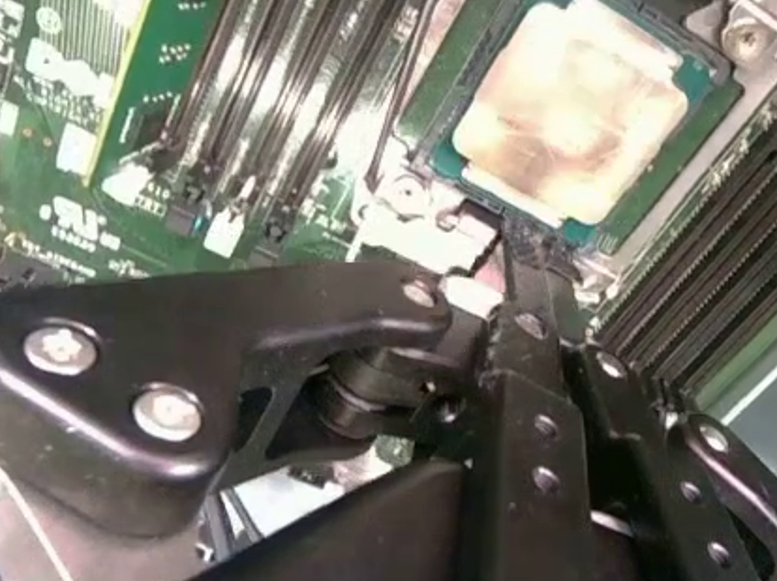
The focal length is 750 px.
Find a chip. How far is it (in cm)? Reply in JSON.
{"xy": [577, 105], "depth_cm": 16.6}
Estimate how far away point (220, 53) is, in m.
0.165
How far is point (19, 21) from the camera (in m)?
0.163
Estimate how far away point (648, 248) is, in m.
0.195
